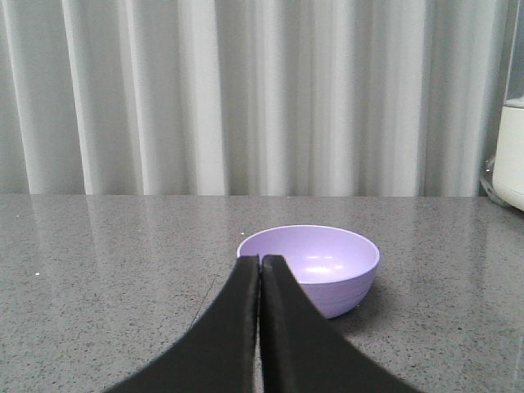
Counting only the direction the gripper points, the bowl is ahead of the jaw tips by 0.276 m.
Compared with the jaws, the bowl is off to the right.
